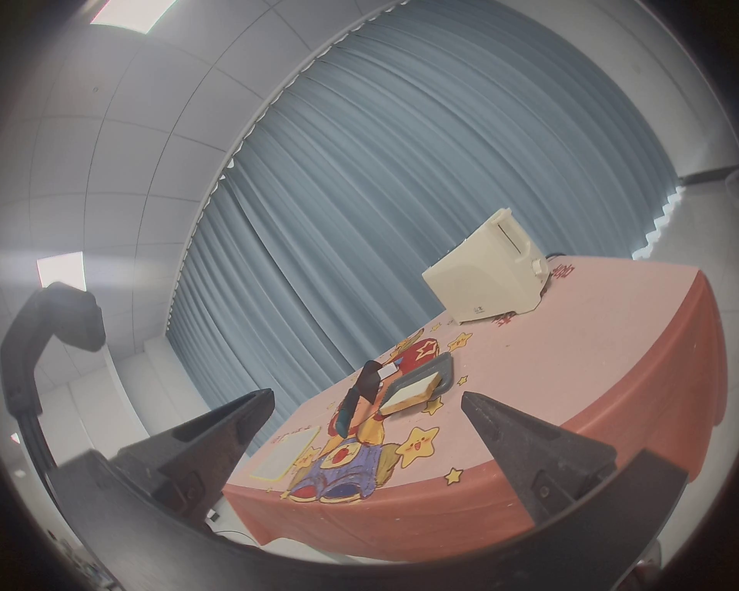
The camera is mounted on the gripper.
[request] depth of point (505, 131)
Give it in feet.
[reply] About 2.7 feet
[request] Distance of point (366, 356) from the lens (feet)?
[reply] About 4.5 feet
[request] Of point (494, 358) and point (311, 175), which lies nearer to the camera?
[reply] Point (494, 358)
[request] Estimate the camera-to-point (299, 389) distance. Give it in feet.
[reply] About 5.4 feet
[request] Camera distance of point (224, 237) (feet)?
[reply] About 5.3 feet
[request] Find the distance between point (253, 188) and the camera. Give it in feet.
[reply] About 4.6 feet
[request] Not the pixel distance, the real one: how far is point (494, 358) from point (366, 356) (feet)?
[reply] About 3.8 feet
